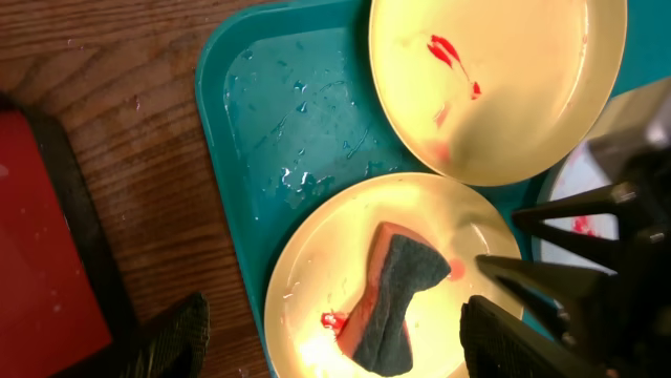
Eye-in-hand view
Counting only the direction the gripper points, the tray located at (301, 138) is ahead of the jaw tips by 0.15 meters.
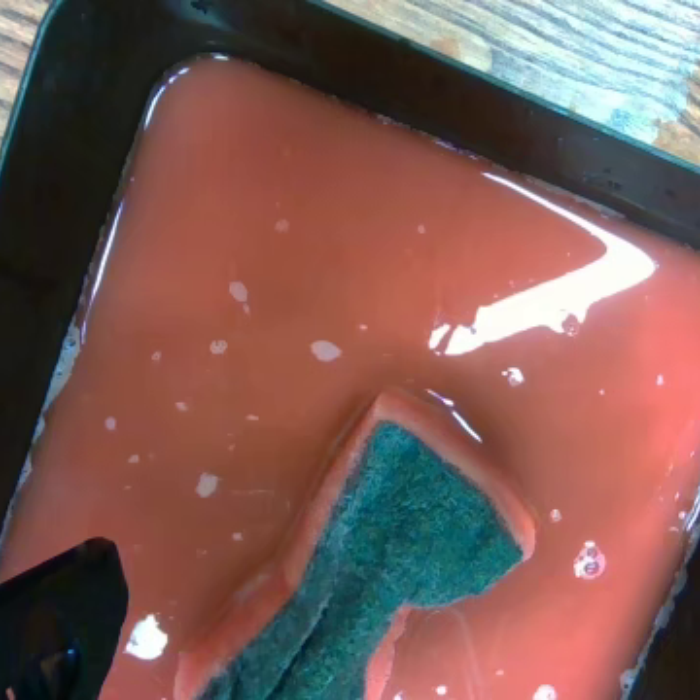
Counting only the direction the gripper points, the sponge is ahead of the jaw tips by 0.04 meters.
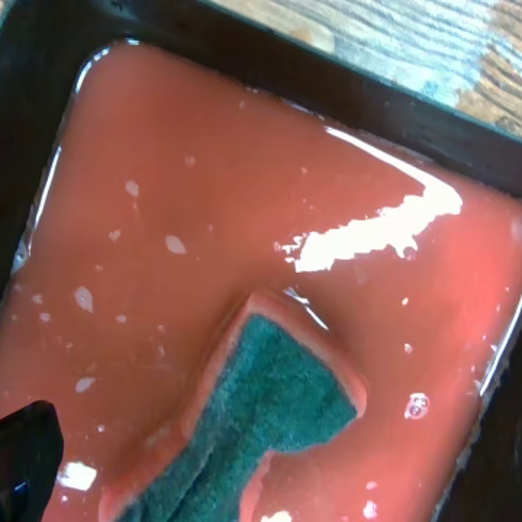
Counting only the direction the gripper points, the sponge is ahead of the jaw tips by 0.04 meters.
